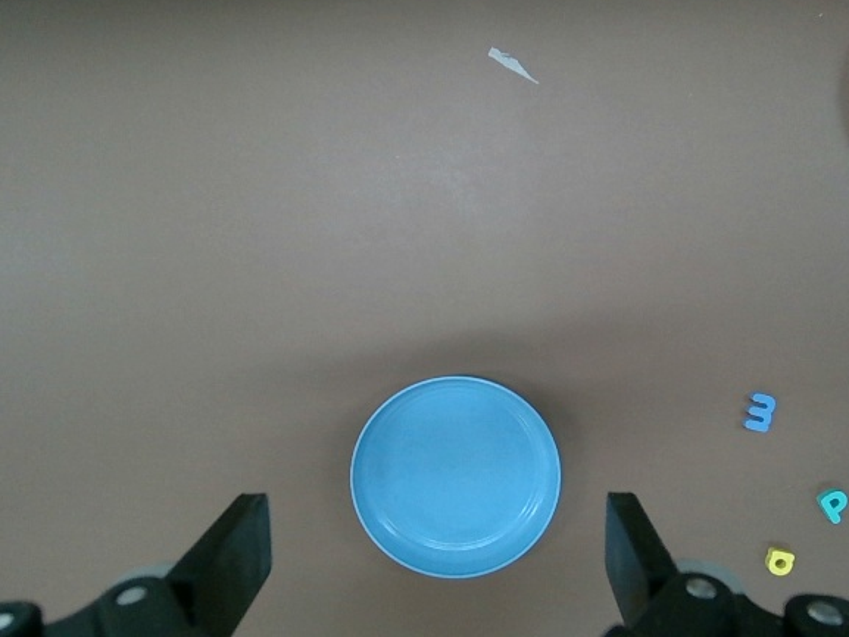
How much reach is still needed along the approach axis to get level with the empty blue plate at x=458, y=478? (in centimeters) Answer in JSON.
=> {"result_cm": 37.7}
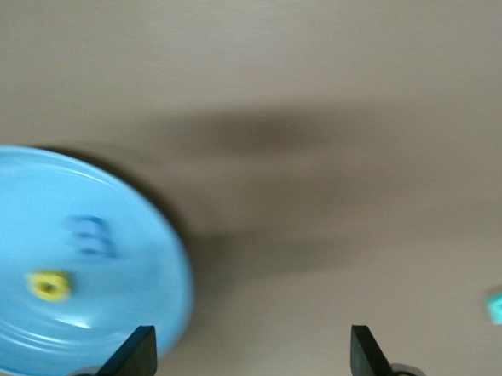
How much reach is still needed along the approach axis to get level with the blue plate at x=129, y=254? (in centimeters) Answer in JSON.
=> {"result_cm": 8.7}
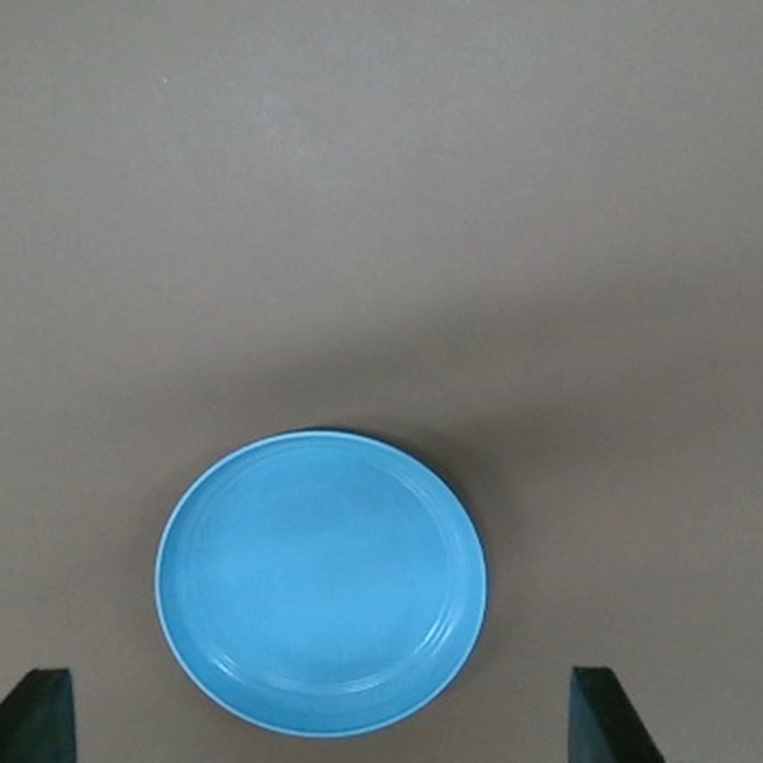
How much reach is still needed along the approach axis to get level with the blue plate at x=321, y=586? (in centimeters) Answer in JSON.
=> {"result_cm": 34.9}
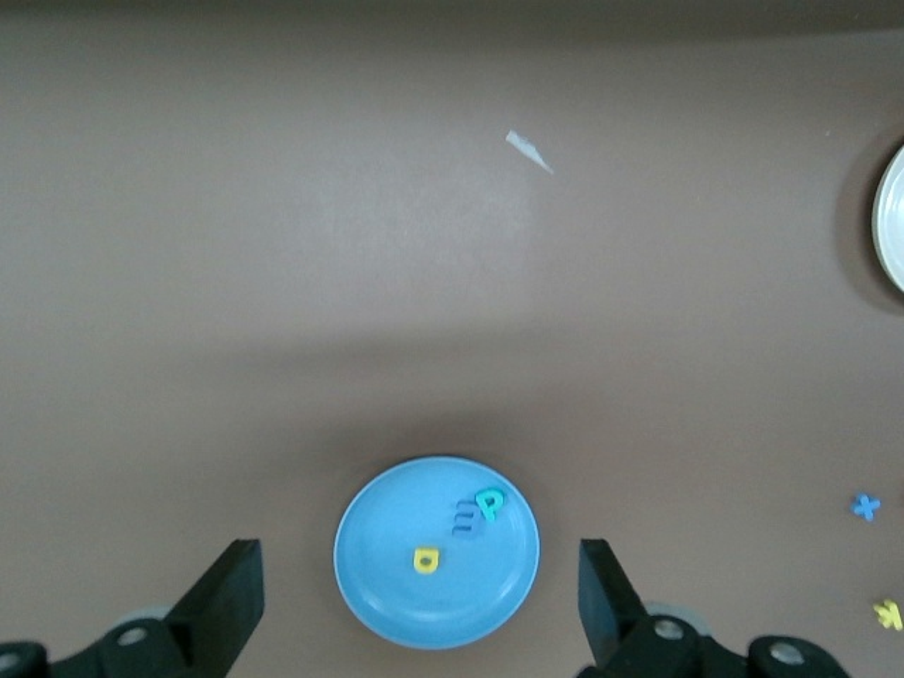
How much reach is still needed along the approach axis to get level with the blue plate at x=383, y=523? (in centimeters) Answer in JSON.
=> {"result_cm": 36.0}
